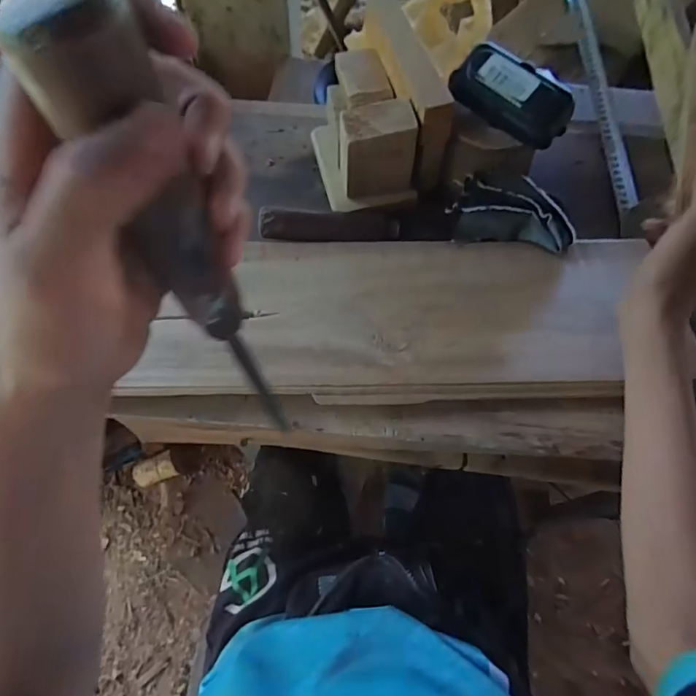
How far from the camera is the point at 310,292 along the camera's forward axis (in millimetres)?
403

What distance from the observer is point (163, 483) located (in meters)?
1.072

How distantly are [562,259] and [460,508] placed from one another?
0.992 ft

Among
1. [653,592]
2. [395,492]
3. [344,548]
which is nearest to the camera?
[653,592]

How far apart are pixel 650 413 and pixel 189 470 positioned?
98.4cm

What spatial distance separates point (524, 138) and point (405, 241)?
135 mm

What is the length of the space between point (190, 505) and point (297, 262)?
827 millimetres

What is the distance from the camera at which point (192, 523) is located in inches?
41.04

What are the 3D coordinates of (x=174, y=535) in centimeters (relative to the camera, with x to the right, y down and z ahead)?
(-38.0, 41.2, 103.0)

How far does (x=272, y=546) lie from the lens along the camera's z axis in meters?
0.496

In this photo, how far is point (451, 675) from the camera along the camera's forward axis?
1.052 feet

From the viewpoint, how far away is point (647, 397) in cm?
31.3

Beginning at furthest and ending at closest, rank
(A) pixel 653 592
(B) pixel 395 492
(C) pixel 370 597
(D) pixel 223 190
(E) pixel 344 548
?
(B) pixel 395 492 → (E) pixel 344 548 → (C) pixel 370 597 → (A) pixel 653 592 → (D) pixel 223 190

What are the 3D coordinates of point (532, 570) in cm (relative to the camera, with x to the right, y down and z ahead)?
(39.3, 47.4, 99.7)

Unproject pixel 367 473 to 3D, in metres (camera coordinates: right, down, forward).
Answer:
(0.045, 0.291, 1.092)

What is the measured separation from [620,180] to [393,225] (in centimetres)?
25.8

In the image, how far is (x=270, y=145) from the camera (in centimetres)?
51.0

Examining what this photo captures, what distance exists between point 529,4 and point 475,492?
1.576 metres

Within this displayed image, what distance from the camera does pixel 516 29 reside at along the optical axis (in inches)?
57.40

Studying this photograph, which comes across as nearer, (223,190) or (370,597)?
(223,190)

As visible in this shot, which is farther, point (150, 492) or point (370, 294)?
point (150, 492)

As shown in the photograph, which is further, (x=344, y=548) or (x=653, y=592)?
(x=344, y=548)

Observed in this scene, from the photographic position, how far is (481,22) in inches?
22.93
